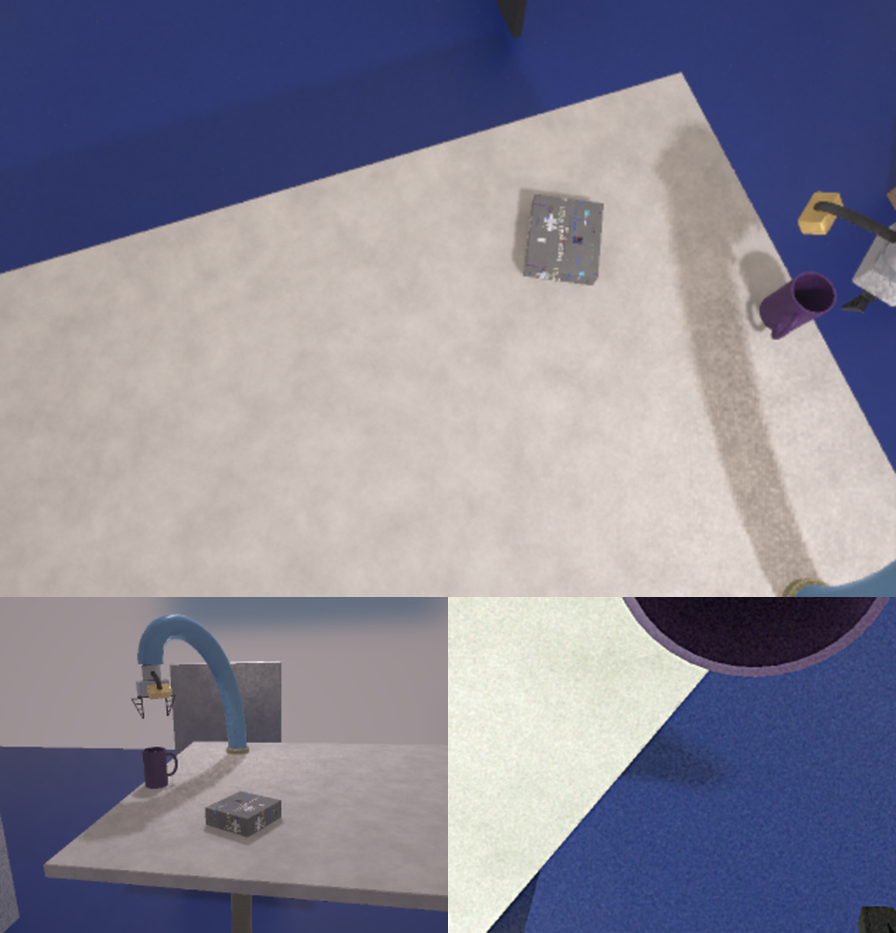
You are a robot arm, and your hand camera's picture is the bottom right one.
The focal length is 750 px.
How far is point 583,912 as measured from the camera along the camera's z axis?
2018 millimetres

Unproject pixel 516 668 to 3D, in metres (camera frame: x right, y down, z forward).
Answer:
(-0.069, -0.043, 0.342)

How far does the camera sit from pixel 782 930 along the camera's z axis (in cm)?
201.4

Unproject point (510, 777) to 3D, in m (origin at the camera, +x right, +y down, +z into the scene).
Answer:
(-0.082, 0.007, 0.388)

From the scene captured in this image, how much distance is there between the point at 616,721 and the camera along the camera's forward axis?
14.11 inches

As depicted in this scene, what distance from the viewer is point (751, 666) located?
0.658 ft

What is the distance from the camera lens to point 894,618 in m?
1.366

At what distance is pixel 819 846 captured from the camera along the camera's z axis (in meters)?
1.782

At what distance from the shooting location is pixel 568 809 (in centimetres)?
40.1

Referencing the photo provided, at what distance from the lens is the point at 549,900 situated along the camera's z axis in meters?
1.991

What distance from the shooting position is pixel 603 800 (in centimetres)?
173.0

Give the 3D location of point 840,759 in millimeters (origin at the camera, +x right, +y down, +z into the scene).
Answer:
(360, -12, 1597)
